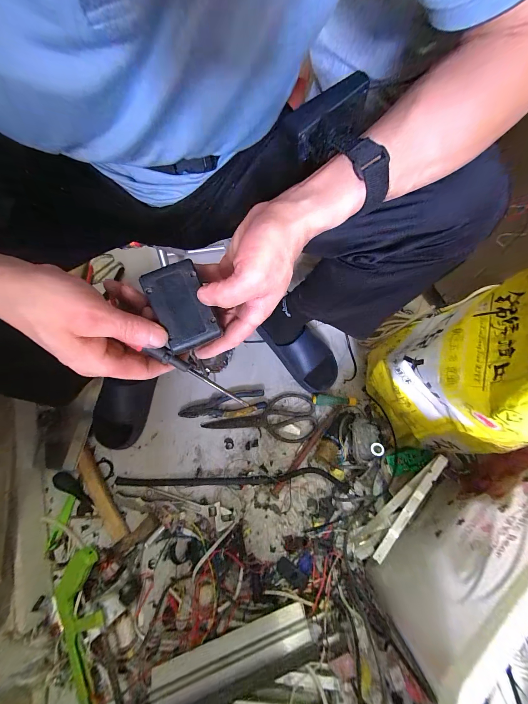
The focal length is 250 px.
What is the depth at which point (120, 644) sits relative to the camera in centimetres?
43.4

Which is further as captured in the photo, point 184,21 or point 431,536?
point 431,536

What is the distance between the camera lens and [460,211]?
0.246m

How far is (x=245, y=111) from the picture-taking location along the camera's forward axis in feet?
0.769

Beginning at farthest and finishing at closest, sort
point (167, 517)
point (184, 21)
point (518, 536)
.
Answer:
point (167, 517) → point (518, 536) → point (184, 21)

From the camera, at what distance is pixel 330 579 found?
1.557 ft

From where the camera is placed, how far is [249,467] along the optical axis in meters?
0.557

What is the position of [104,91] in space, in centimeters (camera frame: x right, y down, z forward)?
(-11.7, -19.1, 18.4)

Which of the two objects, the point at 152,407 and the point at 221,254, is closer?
the point at 152,407

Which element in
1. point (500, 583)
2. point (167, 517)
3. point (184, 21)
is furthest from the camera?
point (167, 517)

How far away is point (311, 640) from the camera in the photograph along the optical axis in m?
0.422

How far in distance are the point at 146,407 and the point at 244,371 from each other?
0.805 feet

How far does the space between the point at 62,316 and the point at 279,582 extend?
57.5cm

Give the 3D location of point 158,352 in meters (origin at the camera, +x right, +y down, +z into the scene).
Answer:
(-0.098, 0.001, 0.233)

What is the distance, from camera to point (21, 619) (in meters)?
0.419

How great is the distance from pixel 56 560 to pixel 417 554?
67.5cm

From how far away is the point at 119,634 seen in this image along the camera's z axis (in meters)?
0.440

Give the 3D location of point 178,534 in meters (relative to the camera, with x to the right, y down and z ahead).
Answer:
(-0.174, 0.372, 0.512)

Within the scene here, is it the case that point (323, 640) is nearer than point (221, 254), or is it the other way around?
point (323, 640)

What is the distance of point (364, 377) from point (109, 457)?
628mm

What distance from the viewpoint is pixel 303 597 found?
18.25 inches

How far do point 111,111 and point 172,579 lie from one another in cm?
70.3

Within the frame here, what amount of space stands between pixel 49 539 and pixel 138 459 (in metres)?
0.213
